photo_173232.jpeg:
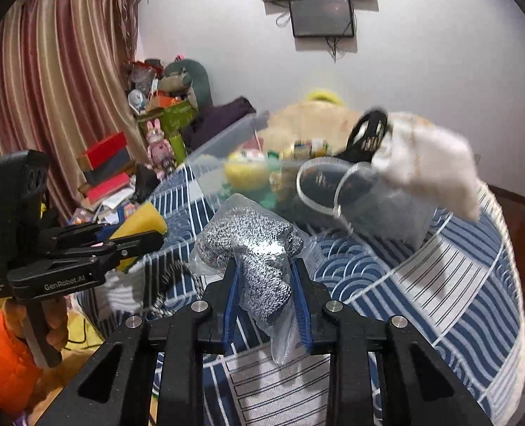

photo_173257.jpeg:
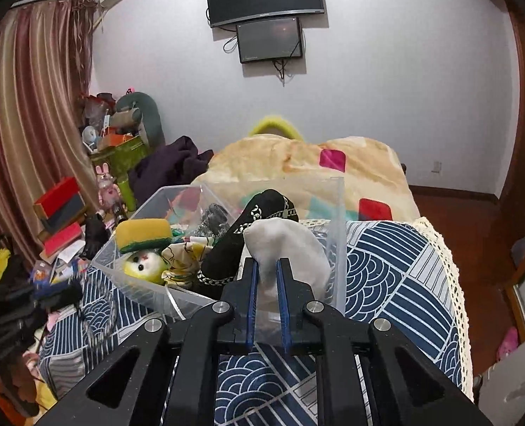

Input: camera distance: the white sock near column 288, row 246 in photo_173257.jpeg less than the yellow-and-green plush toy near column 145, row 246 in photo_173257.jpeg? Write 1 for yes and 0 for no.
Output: 1
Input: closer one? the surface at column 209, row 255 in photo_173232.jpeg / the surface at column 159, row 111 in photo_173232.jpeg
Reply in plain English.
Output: The surface at column 209, row 255 in photo_173232.jpeg sits closer.
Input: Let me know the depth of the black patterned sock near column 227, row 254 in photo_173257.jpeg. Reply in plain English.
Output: 6.2 in.
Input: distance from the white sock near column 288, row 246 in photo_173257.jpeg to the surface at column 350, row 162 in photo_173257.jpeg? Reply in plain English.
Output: approx 23.9 in
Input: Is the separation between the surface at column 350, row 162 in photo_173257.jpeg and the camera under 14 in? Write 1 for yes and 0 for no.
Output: 0
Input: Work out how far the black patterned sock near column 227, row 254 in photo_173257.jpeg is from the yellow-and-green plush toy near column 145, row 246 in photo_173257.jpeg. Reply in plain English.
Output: Around 4.2 in.
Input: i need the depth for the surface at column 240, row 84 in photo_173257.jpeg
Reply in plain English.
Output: It's about 50.9 in away.
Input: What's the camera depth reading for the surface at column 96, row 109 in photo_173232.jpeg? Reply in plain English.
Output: I'd say 47.3 in.
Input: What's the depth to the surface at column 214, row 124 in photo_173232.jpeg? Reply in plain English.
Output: Approximately 29.0 in.
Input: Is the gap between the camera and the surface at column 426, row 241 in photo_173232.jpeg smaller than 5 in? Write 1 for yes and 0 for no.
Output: 0
